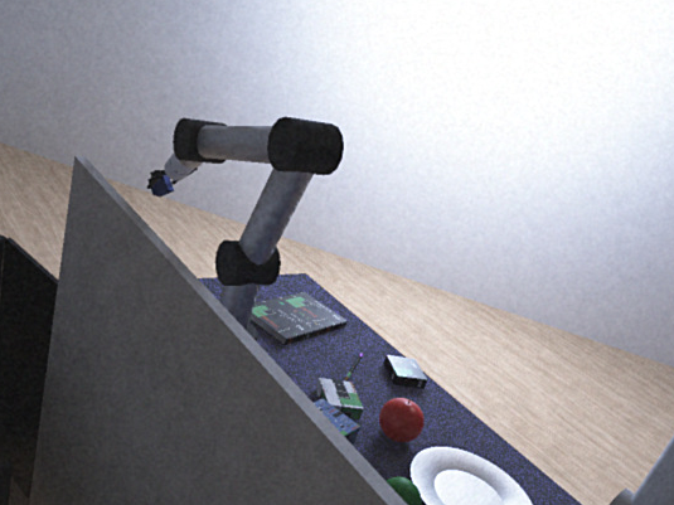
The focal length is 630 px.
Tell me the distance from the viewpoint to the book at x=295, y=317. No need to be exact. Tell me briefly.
1461 mm or so.
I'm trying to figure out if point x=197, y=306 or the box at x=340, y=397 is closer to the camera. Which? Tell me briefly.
Pretty sure it's point x=197, y=306.
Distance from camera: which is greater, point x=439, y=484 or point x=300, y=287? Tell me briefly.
It's point x=300, y=287.
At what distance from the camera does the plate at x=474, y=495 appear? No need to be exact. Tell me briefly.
About 1095 mm from the camera.
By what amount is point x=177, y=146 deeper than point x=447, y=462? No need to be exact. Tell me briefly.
221 mm behind.
